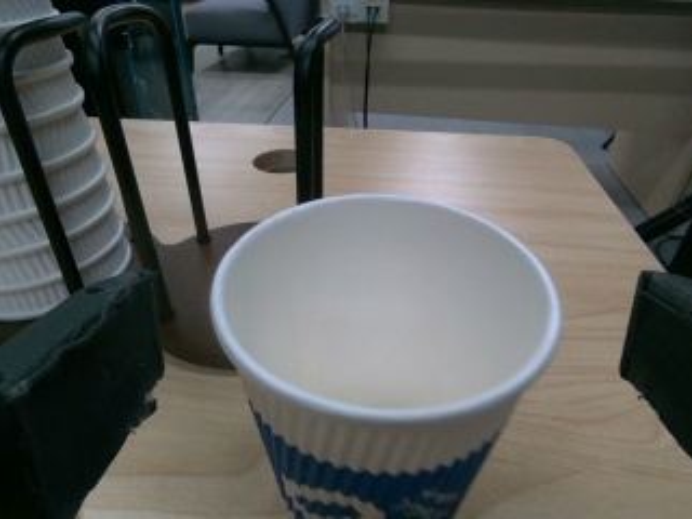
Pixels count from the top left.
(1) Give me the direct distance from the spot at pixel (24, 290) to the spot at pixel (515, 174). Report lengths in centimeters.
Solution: 33.4cm
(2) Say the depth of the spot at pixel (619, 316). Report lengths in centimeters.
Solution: 23.6cm
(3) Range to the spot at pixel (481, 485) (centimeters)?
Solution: 16.3cm
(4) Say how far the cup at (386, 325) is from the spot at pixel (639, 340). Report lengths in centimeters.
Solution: 8.0cm
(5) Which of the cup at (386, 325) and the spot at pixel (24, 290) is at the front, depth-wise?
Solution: The cup at (386, 325)
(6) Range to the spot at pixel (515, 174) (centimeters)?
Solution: 37.5cm
